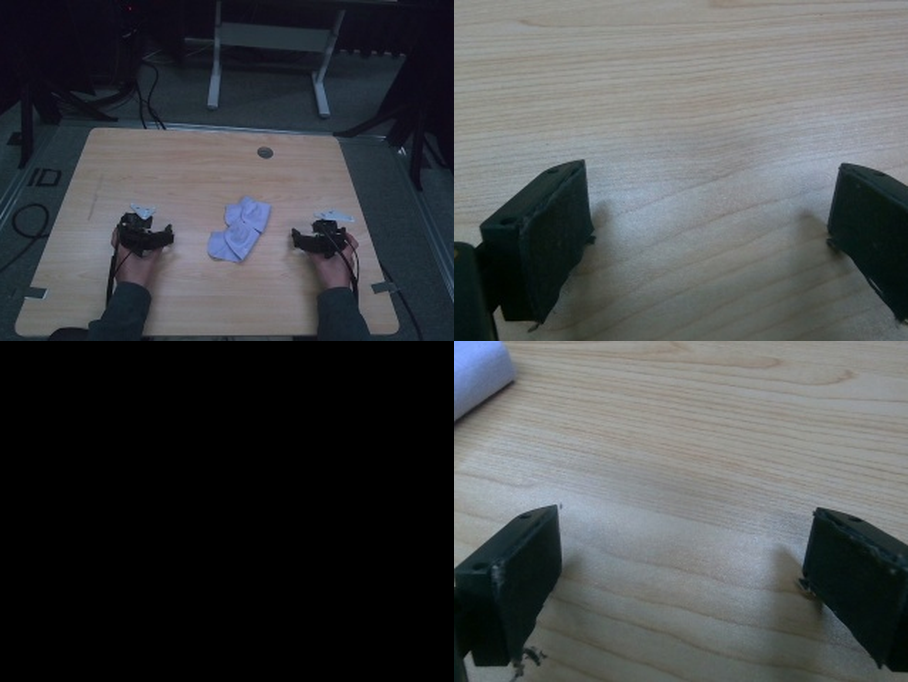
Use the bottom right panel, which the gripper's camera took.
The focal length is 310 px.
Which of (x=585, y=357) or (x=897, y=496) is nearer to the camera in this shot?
(x=897, y=496)

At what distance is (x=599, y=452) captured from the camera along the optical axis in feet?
0.399

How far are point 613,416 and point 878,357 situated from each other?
0.138m

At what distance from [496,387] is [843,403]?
15.6 centimetres

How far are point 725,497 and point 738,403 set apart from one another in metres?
0.050

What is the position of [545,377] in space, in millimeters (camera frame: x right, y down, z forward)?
(-64, -64, 140)

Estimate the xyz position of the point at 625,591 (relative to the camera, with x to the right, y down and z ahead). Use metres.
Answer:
(-0.018, 0.026, 0.097)

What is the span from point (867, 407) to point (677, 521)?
0.105 meters

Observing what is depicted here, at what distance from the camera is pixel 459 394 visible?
0.116 meters

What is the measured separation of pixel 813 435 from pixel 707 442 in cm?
4.6

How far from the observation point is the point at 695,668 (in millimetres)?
89

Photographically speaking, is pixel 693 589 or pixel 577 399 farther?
pixel 577 399

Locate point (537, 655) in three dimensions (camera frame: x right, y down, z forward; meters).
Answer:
(-0.042, 0.042, 0.085)

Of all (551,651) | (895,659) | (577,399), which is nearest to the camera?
(895,659)

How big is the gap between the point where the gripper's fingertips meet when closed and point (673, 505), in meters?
0.011

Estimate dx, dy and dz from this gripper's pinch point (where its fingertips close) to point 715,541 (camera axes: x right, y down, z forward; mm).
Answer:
(14, 2, -5)

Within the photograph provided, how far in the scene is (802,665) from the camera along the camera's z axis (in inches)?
3.62

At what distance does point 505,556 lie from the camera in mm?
59

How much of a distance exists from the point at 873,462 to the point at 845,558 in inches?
2.86

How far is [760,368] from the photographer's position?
0.154 m

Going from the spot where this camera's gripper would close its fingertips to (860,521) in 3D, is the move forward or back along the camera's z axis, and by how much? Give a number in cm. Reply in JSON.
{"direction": "back", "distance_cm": 2.9}

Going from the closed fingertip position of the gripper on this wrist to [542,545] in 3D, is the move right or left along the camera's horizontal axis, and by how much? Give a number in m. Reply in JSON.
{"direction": "left", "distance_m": 0.033}

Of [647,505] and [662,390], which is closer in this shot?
[647,505]

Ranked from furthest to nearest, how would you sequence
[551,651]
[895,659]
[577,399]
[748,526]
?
1. [577,399]
2. [748,526]
3. [551,651]
4. [895,659]

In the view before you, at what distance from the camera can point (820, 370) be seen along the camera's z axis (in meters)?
0.156

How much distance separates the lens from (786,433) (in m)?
0.134

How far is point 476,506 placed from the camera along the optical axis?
0.346 ft
